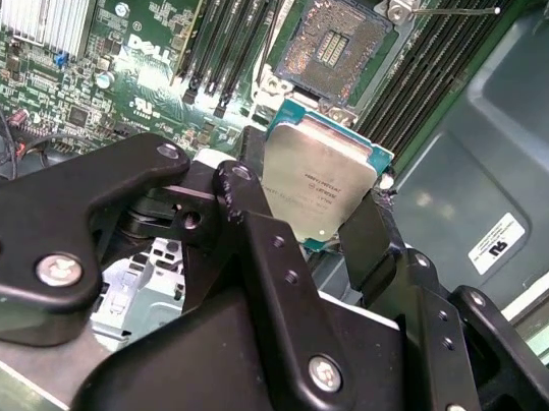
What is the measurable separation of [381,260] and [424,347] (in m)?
0.049

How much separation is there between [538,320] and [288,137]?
5.06 inches

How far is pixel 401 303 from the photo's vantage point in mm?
102

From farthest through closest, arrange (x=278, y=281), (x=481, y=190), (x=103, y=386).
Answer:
(x=481, y=190), (x=278, y=281), (x=103, y=386)

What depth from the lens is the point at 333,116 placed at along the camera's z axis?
266mm

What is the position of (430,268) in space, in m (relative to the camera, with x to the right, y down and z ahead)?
(0.047, 0.019, 0.120)

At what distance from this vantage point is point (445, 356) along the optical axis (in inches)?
3.16

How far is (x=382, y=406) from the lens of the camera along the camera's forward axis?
0.071m

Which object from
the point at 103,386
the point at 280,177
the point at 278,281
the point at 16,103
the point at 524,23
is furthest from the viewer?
the point at 16,103

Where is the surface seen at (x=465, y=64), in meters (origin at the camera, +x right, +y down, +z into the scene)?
(0.120, -0.089, 0.248)

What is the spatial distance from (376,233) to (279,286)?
0.235ft

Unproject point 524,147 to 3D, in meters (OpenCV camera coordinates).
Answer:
(0.126, -0.030, 0.198)

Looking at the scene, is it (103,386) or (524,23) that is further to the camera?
(524,23)

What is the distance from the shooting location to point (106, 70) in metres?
0.252

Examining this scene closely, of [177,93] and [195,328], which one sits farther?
[177,93]

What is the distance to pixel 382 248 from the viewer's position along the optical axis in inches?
5.10

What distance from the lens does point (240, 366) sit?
0.064 meters

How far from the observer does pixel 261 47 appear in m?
0.245

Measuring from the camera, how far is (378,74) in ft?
0.834

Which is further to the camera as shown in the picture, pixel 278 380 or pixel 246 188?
pixel 246 188

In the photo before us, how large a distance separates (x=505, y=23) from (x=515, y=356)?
0.722 ft

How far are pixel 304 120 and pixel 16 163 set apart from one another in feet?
0.759

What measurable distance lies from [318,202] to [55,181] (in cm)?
9.6
